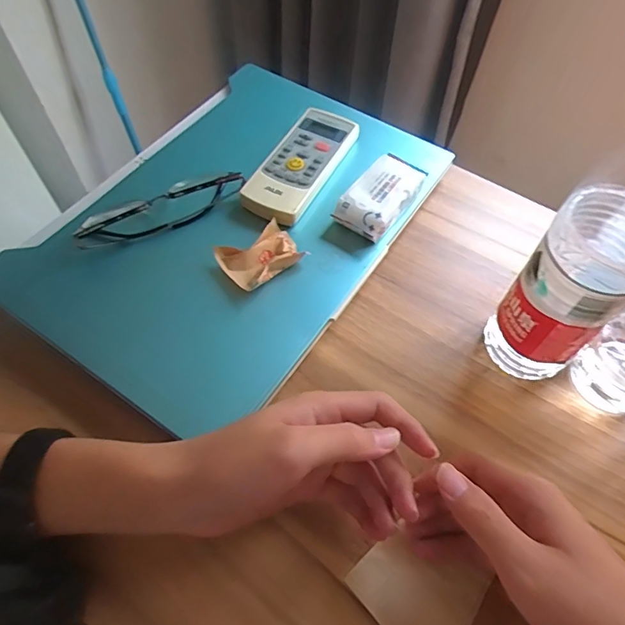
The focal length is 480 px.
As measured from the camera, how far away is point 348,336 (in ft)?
1.271

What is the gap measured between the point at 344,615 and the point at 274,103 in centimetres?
51.4

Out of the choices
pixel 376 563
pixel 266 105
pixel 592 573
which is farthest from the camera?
pixel 266 105

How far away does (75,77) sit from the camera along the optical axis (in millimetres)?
1005

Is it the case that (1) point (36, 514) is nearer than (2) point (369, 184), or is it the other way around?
(1) point (36, 514)

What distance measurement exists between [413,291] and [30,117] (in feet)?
3.097

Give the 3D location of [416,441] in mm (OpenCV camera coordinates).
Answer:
(59, 74, 274)

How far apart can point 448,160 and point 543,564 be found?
0.363m

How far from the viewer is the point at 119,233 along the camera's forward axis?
394 mm

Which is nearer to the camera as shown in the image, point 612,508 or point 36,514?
point 36,514

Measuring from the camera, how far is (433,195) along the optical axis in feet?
1.518

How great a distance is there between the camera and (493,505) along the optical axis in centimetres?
24.9

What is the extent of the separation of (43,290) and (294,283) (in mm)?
200

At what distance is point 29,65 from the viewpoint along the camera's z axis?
2.976 ft

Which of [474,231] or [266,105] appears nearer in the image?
[474,231]

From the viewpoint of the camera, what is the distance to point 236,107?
0.523m

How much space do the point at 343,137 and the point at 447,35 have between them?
707 millimetres

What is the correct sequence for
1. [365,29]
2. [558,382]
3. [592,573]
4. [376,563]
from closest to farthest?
1. [592,573]
2. [376,563]
3. [558,382]
4. [365,29]

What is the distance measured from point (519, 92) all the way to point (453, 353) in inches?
43.59

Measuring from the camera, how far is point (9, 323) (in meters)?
0.388

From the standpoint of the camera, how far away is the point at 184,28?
3.993 feet

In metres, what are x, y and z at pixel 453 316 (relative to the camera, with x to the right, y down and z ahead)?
(0.118, 0.003, 0.400)

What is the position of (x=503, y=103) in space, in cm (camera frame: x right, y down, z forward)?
(50.1, -54.6, 125.3)
